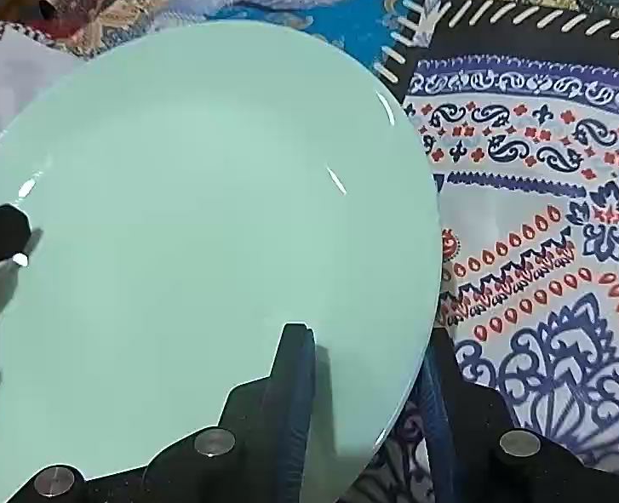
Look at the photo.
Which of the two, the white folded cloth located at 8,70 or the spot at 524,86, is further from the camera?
The white folded cloth located at 8,70, by depth.
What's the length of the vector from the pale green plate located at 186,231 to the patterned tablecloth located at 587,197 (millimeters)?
roughly 125 millimeters
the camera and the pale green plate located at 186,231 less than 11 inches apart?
Yep
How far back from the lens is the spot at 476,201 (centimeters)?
The spot at 476,201 sits about 16.6 centimeters away.
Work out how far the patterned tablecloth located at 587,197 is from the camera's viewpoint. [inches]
The depth is 5.8 inches.
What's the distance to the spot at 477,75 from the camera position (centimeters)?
I'd say 18.5 centimeters.
